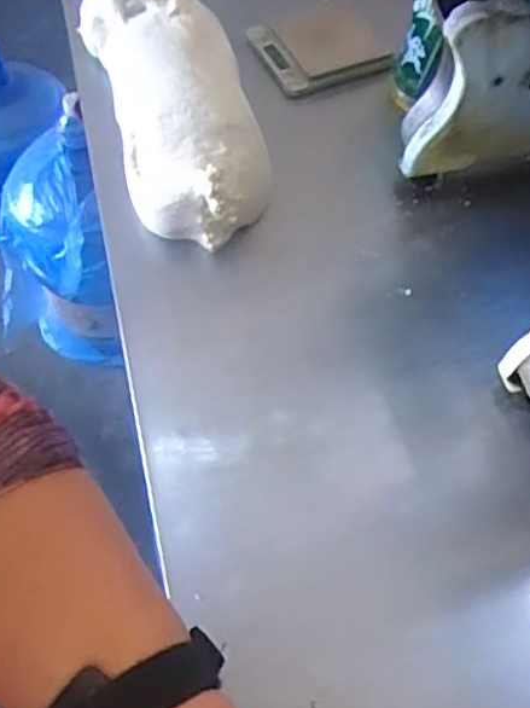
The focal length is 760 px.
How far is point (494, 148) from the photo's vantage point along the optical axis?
2.265ft

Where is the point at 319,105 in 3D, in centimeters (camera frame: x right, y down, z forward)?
(5.4, -24.9, 75.8)

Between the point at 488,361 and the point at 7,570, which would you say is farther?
the point at 488,361

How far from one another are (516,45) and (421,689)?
1.557 ft

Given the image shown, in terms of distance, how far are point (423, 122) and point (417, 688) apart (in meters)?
0.452

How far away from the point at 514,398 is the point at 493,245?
0.506 ft

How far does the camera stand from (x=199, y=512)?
1.787 ft

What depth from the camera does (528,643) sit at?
50.0 cm

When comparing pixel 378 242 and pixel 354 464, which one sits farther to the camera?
pixel 378 242

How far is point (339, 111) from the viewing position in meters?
0.757

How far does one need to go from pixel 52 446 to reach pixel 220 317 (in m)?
0.322

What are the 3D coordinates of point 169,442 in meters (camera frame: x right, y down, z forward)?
(-0.072, 0.067, 0.572)

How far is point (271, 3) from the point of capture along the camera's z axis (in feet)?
2.928

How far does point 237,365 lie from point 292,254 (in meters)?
0.123

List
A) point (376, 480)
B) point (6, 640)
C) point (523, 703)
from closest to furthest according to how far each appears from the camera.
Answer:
point (6, 640)
point (523, 703)
point (376, 480)

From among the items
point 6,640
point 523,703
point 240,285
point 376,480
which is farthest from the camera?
point 240,285

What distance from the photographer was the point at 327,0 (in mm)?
868

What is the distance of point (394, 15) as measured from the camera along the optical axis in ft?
3.012

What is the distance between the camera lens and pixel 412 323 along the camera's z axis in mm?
631

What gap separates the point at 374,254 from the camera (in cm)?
67.5

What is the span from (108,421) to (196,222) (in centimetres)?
83.6

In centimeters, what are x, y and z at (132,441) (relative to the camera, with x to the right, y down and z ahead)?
(-24.3, 16.0, 138.6)
